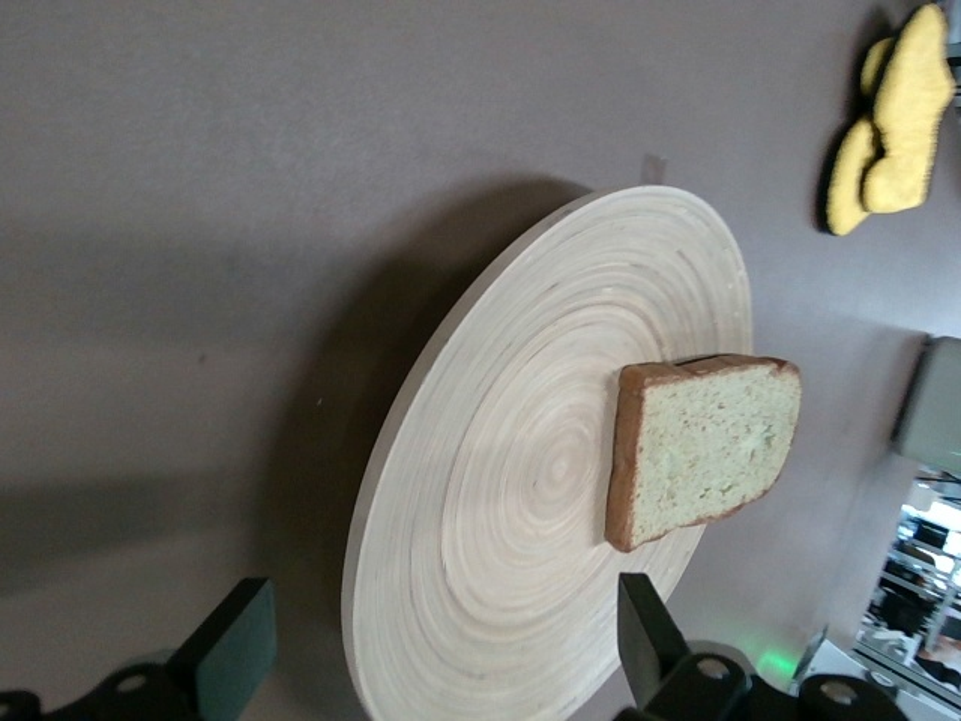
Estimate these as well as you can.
### Scanning the photo from its right edge to its left, does the centre come before or after the bread near (704, 443)?
After.

### Which side of the gripper, left or right, faces toward the bread near (704, 443) in the camera image?
Right.

